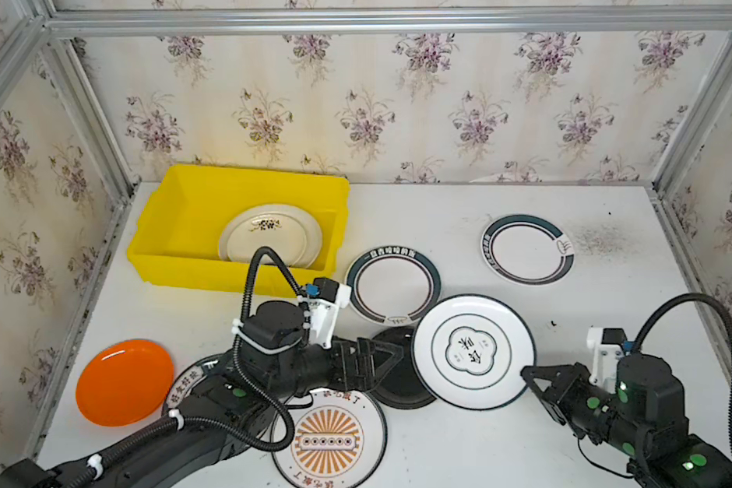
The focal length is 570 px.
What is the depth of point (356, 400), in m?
0.909
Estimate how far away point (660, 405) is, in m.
0.601
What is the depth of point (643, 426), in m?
0.626
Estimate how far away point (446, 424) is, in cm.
89.8
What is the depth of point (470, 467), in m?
0.851
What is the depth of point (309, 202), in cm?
116.0
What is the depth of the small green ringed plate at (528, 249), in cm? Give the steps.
Edges: (480, 249), (575, 249)
Physical size ~ 18.7 cm
Size in the image = 575 - 480 = 95 px
Distance = focal length * physical size / size in the image = 570 * 18.7 / 95 = 112.2 cm
